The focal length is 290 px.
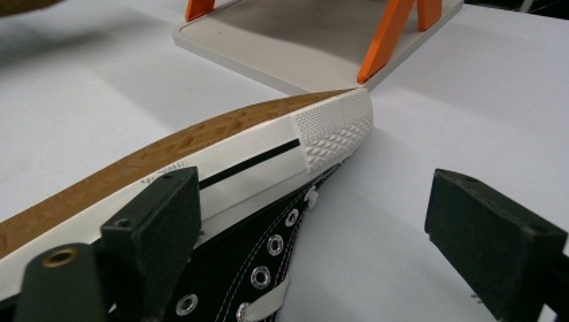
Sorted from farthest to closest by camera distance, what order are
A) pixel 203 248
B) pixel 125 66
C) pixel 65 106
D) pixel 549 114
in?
pixel 125 66, pixel 65 106, pixel 549 114, pixel 203 248

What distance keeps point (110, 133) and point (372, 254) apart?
21.2 centimetres

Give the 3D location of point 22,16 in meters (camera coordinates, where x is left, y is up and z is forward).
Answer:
(0.402, 0.221, 0.447)

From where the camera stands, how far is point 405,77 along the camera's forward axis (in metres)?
0.246

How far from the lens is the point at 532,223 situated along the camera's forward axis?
0.063 meters

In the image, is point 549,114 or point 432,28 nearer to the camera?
point 549,114

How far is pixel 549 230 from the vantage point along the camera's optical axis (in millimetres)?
60

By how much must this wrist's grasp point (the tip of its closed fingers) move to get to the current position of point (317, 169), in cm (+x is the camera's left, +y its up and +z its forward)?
(-0.5, 0.3, 1.2)

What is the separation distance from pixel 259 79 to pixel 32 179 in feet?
0.608

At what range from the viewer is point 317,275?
0.142 meters

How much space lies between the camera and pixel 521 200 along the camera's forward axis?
0.157 meters

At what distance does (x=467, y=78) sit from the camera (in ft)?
0.775

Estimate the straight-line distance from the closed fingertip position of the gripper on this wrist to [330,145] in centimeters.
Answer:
2.3

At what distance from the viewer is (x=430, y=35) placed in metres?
0.284

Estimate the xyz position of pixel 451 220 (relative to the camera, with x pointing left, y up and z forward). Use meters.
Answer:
(-0.050, -0.018, 0.086)

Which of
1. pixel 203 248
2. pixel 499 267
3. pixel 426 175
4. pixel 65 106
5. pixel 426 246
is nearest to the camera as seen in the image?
pixel 499 267

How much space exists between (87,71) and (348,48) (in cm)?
26.8

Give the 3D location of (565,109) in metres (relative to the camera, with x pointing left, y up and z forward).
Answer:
(-0.195, 0.036, 0.201)

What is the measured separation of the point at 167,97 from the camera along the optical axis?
258 mm

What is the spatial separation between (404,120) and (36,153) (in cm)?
27.9

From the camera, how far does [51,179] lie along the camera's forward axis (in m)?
0.202

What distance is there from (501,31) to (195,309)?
0.350 meters

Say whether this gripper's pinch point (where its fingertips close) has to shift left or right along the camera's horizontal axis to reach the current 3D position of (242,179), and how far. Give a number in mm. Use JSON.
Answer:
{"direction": "left", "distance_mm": 24}

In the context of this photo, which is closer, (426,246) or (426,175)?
(426,246)

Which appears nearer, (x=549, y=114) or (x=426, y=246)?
(x=426, y=246)

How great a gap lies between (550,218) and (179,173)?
18.2 cm

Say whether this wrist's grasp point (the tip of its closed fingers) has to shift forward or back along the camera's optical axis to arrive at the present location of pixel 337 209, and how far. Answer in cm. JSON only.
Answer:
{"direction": "forward", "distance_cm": 5.3}
